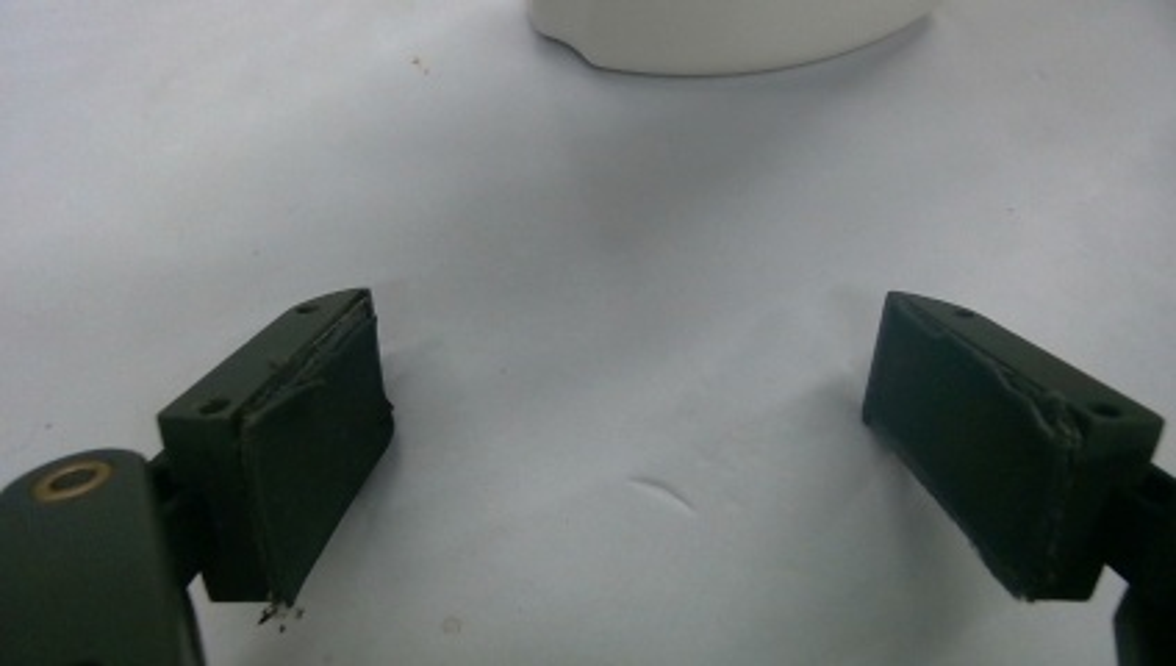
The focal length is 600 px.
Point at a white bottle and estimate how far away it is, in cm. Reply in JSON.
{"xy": [633, 34], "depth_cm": 12.8}
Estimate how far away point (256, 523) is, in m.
0.063
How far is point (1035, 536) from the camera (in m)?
0.067
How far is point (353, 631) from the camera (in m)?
0.089
